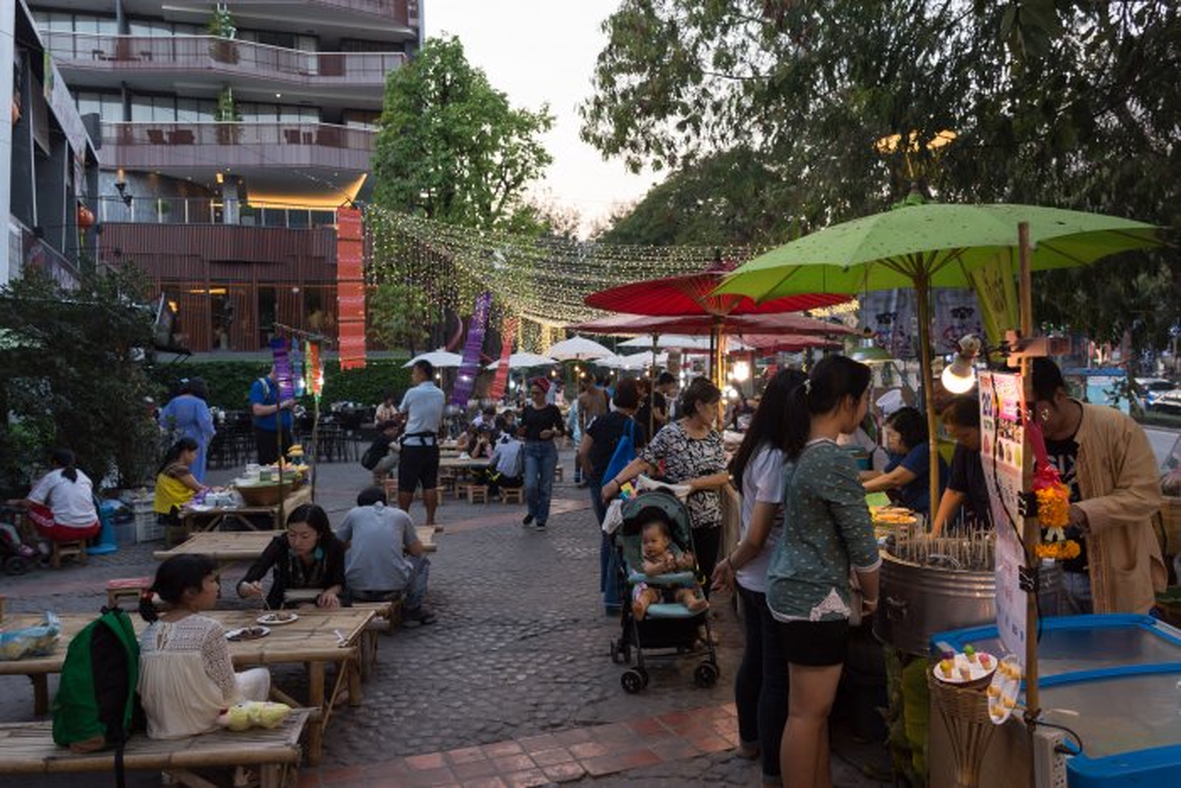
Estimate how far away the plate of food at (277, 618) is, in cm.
538.7
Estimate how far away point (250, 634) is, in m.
5.062
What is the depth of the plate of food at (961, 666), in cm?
291.6
